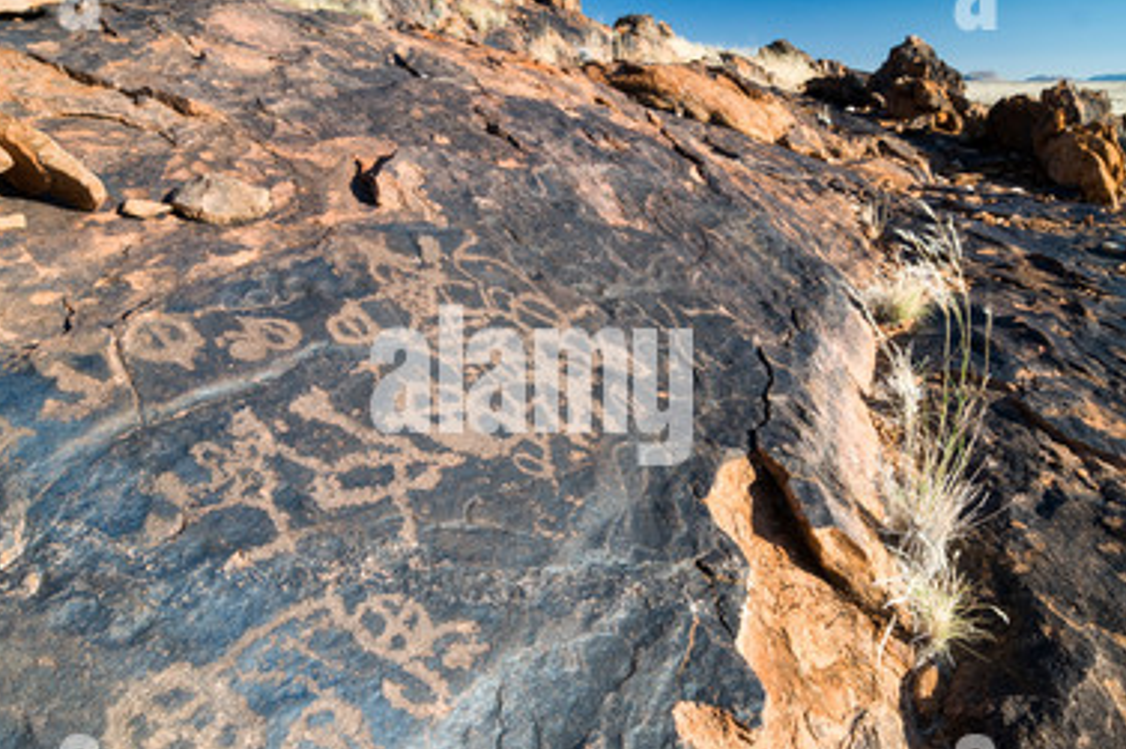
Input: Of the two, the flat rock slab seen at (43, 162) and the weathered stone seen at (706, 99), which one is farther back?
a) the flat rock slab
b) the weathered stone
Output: b)
